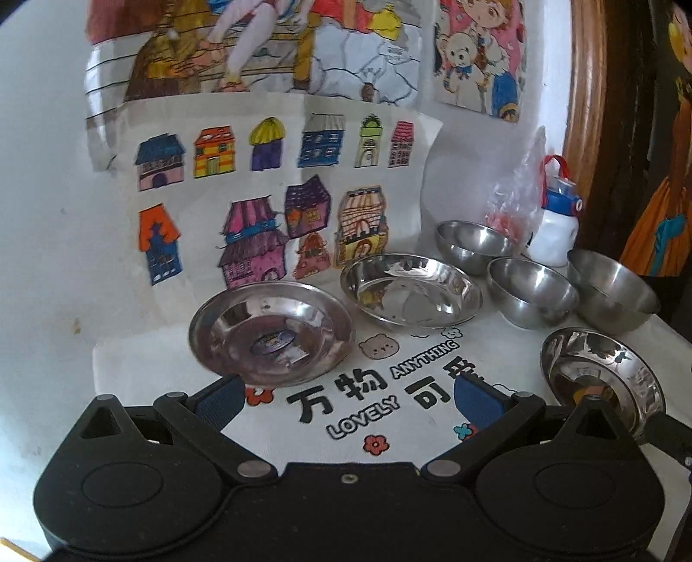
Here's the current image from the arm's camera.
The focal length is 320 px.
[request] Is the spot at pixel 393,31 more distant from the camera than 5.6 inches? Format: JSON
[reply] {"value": true}
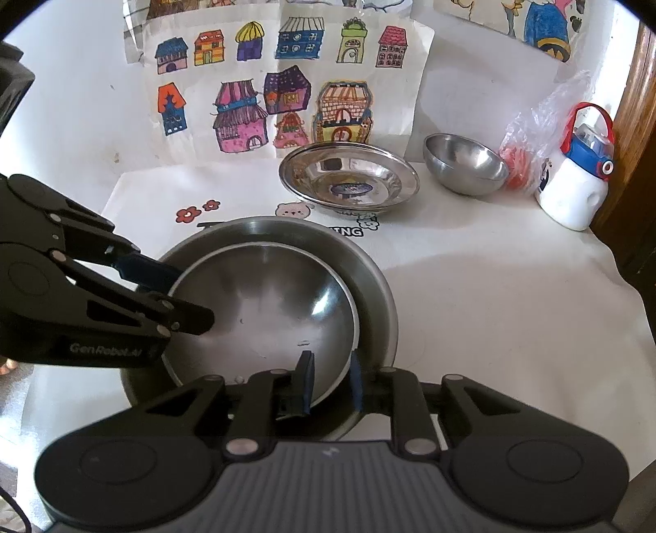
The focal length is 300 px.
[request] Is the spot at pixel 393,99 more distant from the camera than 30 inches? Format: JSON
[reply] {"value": false}
